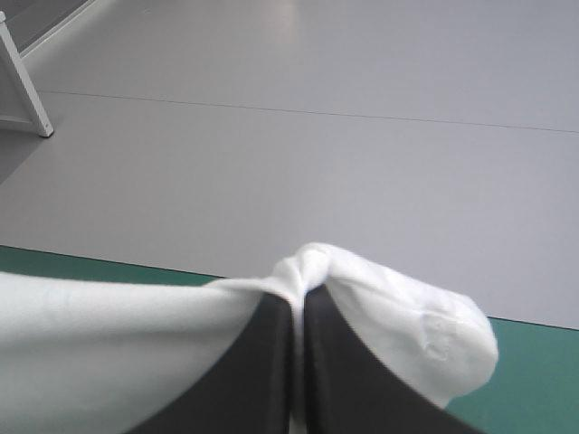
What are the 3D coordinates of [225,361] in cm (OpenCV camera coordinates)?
(-1.1, 3.0, 8.1)

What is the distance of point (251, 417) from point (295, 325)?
4.5 cm

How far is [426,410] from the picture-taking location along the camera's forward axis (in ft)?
0.21

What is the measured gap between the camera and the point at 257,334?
90 mm

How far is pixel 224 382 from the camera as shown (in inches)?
2.89

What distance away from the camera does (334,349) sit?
84mm

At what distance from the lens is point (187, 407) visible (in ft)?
0.22

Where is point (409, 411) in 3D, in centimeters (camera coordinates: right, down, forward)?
(1.7, 3.1, 6.4)

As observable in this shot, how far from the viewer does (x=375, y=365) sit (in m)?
0.08

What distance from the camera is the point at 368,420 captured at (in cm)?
6.2

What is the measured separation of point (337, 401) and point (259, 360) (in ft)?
0.06

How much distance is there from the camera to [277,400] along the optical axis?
7.0 centimetres

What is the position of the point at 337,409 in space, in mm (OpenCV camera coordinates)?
(7, 31, 65)

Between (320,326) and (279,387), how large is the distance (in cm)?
2.0

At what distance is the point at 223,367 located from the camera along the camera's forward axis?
7.8cm
